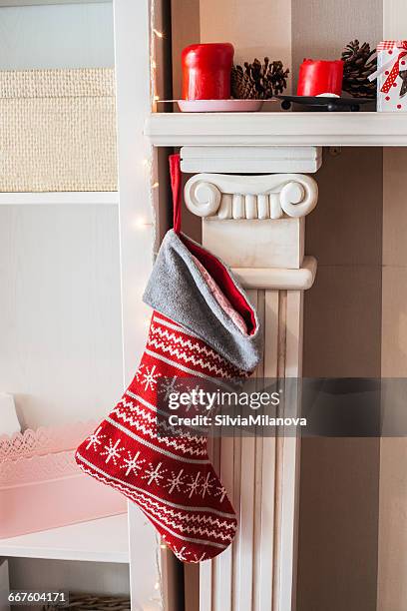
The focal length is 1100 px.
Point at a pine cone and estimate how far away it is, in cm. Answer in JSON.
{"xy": [359, 70], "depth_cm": 153.2}
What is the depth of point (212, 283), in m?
1.459
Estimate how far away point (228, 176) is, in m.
1.458
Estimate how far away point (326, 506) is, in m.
1.755
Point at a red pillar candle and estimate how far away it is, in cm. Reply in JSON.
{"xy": [206, 71], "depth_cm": 145.2}
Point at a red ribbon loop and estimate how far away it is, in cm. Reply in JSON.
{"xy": [176, 189], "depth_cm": 148.3}
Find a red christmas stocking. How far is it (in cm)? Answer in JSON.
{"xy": [175, 353], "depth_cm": 147.0}
